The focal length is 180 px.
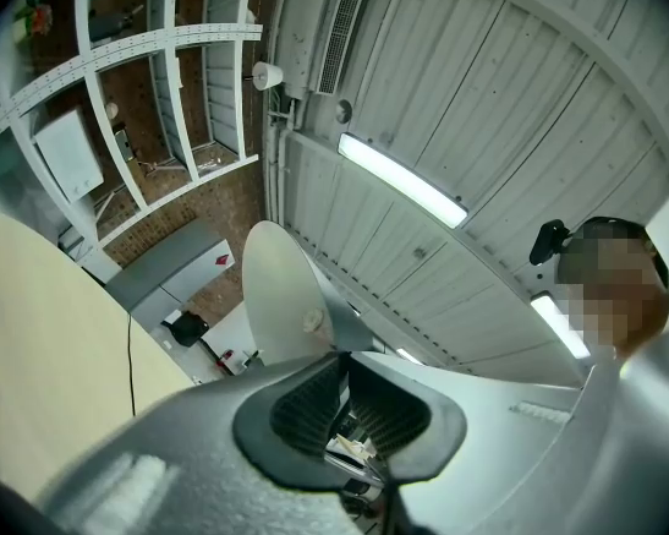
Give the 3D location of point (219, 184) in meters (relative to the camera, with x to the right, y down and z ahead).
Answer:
(-1.386, -0.998, 1.906)

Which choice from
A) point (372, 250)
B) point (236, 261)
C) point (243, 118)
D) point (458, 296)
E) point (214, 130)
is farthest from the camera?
point (236, 261)

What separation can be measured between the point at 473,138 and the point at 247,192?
8.736 feet

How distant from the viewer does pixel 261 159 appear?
216.6cm

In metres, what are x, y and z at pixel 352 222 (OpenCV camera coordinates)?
(0.245, -0.608, 2.420)

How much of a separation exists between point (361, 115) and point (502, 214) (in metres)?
1.555

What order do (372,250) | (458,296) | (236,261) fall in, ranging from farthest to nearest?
(236,261) → (372,250) → (458,296)

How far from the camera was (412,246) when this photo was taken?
2.042m

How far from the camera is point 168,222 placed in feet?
5.299

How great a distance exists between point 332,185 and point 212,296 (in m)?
2.894

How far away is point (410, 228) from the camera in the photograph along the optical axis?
1.918 metres

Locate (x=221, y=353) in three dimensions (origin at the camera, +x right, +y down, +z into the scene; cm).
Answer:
(-250.9, 191.7, 355.6)

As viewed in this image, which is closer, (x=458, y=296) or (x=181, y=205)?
(x=181, y=205)

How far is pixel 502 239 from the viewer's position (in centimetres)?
131.3

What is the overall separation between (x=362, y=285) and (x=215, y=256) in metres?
2.278

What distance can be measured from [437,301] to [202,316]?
409.4 cm

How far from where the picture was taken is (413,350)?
10.939ft

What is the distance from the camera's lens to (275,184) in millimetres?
2315

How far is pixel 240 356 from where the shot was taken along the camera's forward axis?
3.639 meters

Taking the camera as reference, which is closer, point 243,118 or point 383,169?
point 383,169

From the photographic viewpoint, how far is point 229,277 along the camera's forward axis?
3219 mm

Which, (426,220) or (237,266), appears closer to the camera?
(426,220)

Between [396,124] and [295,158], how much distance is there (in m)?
1.485
